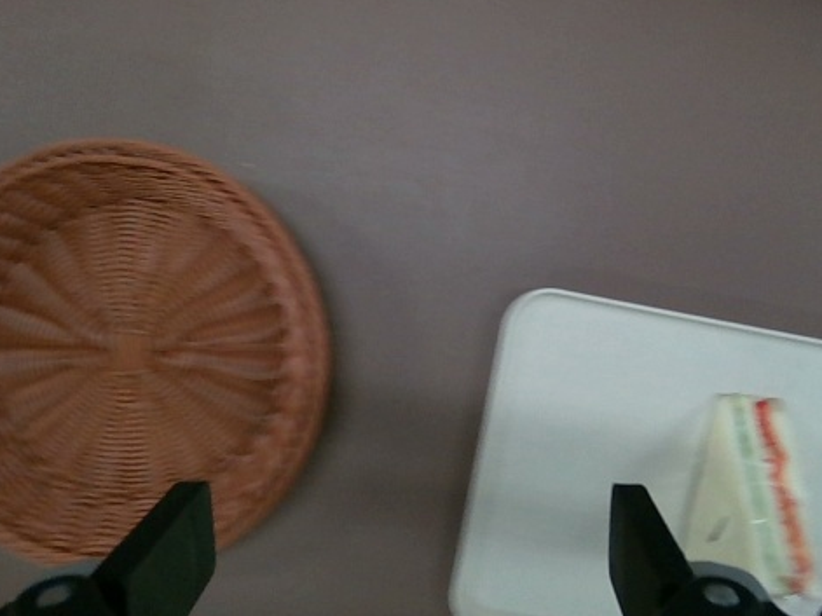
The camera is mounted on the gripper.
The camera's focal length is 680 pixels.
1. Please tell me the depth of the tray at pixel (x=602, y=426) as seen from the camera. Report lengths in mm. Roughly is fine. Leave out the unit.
507
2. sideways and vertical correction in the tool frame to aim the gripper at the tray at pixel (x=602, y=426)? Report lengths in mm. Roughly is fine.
116 to the right; 116 down
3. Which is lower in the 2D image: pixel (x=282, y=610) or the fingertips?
pixel (x=282, y=610)
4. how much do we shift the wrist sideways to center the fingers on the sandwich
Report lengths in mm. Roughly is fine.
207 to the right
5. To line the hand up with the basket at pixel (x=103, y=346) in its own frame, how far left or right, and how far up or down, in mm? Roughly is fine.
251 to the left; 53 down
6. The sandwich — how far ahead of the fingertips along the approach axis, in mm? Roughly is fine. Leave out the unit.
266
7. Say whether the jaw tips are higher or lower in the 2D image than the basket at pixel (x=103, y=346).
lower
